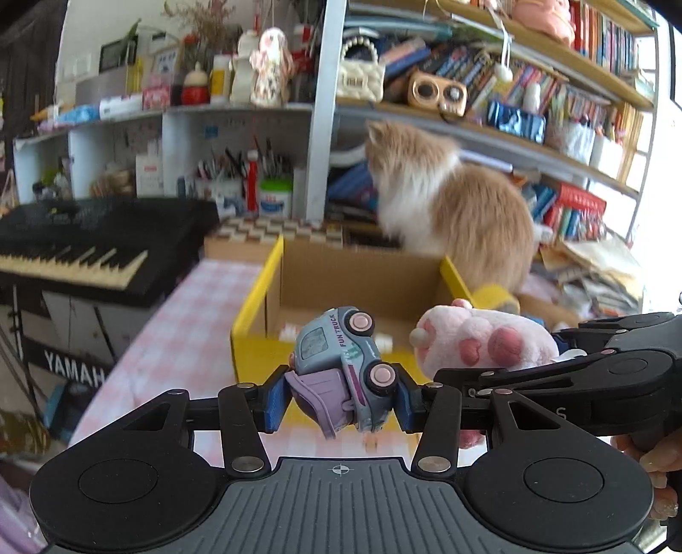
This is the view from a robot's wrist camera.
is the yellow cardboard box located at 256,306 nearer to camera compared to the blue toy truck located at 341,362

No

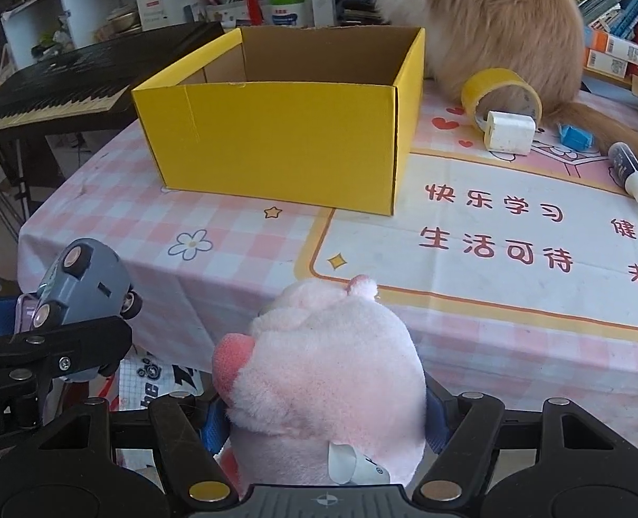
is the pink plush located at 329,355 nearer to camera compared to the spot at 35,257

Yes

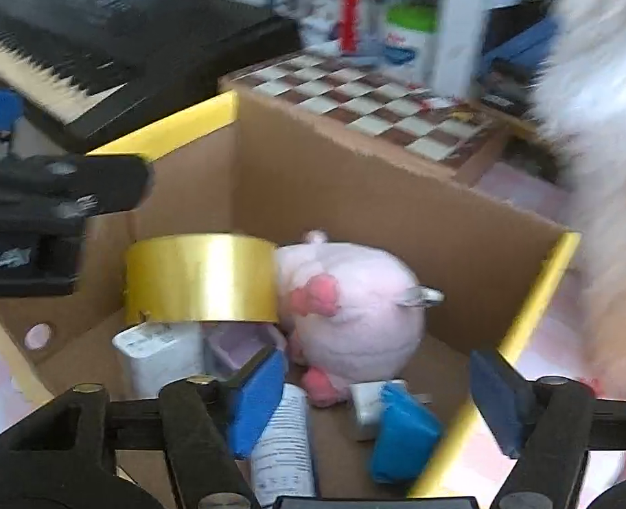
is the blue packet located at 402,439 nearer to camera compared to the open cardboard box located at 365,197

Yes

